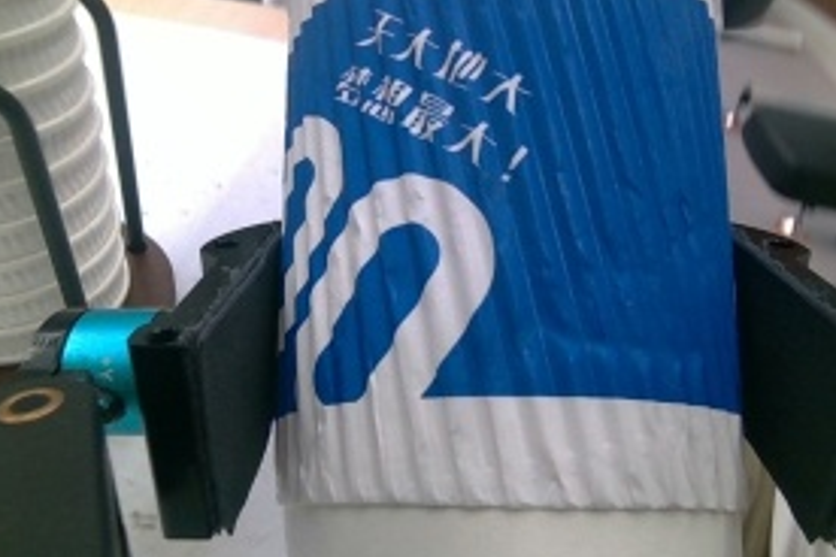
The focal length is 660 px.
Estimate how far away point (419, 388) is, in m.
0.07
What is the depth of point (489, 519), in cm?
6.7
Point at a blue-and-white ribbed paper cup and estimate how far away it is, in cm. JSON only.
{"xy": [510, 422], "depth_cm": 6.8}
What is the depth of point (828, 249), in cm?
151.9
